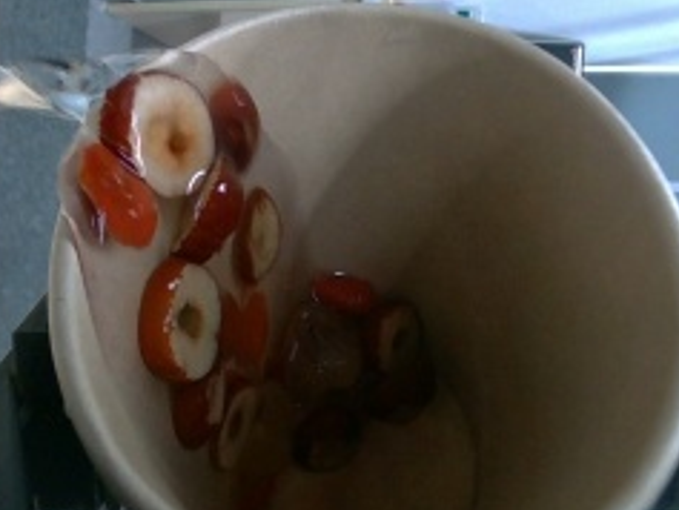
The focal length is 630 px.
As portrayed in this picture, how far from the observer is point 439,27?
0.092 meters

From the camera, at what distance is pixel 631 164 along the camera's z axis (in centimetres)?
8.3

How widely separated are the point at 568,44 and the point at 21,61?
1377 millimetres

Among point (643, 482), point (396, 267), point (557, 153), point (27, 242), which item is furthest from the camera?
point (27, 242)

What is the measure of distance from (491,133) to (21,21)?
4.709ft

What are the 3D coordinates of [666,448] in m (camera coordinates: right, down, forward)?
(0.033, 0.019, 0.067)

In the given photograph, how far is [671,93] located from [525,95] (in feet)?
6.999

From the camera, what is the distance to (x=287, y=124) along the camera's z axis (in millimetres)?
102

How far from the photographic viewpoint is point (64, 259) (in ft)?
0.225

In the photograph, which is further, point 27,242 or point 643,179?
point 27,242

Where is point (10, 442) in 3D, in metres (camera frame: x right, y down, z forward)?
(-0.031, 0.018, 0.057)

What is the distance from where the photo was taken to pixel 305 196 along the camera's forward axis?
0.386 ft

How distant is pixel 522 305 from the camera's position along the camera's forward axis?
0.350 ft

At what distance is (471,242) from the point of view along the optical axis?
11.7cm

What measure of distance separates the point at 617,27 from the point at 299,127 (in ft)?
5.641

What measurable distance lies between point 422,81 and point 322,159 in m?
0.024

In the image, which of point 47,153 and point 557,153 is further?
point 47,153

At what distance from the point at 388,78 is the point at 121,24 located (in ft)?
5.675

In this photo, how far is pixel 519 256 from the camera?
0.105 meters

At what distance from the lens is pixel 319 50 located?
0.094 meters

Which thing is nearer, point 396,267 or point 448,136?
point 448,136

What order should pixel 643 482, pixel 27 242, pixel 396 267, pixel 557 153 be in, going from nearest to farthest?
pixel 643 482 < pixel 557 153 < pixel 396 267 < pixel 27 242

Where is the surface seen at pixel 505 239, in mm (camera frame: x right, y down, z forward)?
(28, -3, 107)
